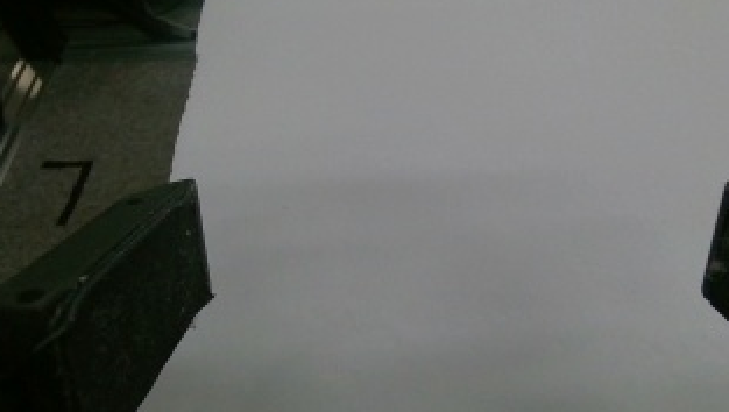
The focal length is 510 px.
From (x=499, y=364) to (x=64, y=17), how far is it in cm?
123.1

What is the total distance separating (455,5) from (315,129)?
0.112 m

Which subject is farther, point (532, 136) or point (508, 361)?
point (532, 136)

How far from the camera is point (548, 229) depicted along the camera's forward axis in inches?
6.80

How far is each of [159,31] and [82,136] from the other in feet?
0.928

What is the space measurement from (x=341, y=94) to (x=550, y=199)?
9.9 cm

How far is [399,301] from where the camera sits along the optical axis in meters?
0.158

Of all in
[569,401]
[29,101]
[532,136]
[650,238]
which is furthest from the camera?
[29,101]

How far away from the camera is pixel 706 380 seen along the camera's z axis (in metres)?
0.140

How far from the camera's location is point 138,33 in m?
1.097

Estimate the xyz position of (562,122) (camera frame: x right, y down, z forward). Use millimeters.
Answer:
(83, -35, 205)

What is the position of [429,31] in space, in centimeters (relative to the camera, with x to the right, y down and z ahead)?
(3.3, -8.7, 24.6)

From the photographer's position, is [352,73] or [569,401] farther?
[352,73]

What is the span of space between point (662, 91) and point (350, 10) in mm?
155

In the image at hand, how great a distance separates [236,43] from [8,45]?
106.7cm

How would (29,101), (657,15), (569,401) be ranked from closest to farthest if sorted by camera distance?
(569,401)
(657,15)
(29,101)

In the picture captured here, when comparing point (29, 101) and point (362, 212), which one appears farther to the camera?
point (29, 101)

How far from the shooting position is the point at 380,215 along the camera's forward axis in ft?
0.586

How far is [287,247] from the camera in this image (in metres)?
0.171

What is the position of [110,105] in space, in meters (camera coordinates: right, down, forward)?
(-0.481, -0.192, 0.994)

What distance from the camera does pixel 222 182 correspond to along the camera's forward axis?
0.629 ft

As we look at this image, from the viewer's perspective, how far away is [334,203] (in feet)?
0.598

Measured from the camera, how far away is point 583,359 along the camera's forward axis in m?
0.146
